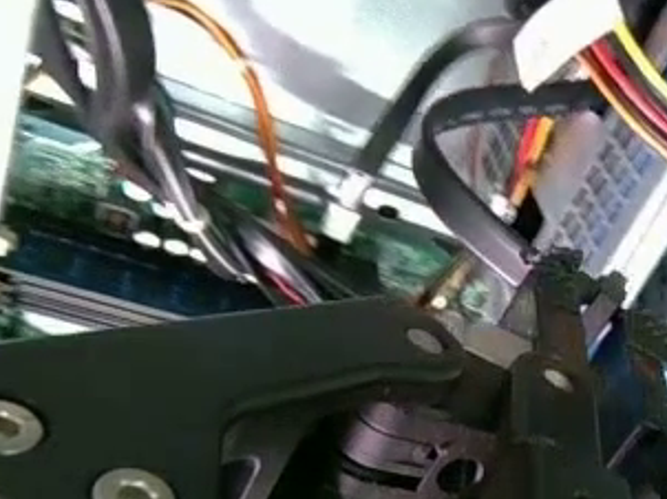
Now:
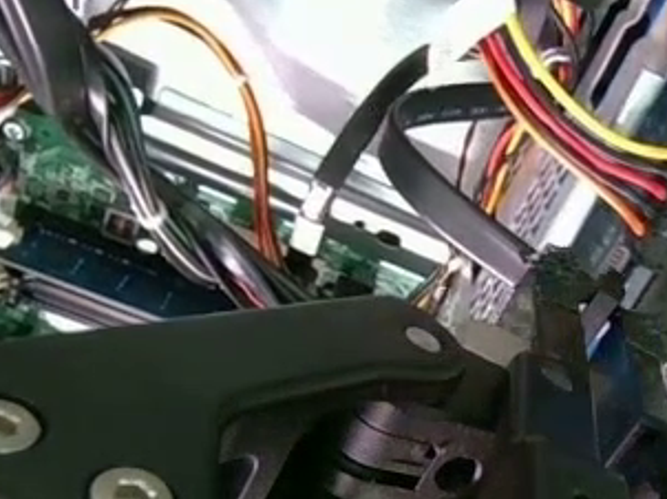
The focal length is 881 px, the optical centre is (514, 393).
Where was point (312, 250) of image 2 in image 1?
[346, 240]
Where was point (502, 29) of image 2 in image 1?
[610, 36]
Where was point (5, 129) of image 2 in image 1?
out of view
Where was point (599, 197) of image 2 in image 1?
out of view
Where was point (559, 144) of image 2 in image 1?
out of view
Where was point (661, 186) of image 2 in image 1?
out of view
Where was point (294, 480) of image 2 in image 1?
on the gripper
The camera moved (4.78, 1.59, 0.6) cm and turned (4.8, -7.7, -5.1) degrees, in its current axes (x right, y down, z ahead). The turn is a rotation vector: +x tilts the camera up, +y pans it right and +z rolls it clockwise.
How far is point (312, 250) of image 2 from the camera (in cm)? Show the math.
Match in image 1: (346, 240)
Lens distortion: small
Corrected for the turn = (346, 240) rotated by (-4.8, 7.7, 5.1) degrees = (478, 308)
Shift in x = 478 - 312 = 166 px
Pixels from centre = 478 - 514 = -36 px
Depth = (focal length * move right - pixels from centre * move ahead) / shift = (881 * 4.78 - (-36) * 0.6) / 166 = (4211.18 - (-21.6)) / 166 = 4232.78 / 166 = 25.5 cm
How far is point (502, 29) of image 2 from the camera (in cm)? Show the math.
Match in image 1: (610, 36)
Lens distortion: small
Corrected for the turn = (610, 36) rotated by (-4.8, 7.7, 5.1) degrees = (756, 126)
Shift in x = 756 - 502 = 254 px
Pixels from centre = 756 - 514 = 242 px
Depth = (focal length * move right - pixels from centre * move ahead) / shift = (881 * 4.78 - 242 * 0.6) / 254 = (4211.18 - 145.2) / 254 = 4065.98 / 254 = 16.0 cm
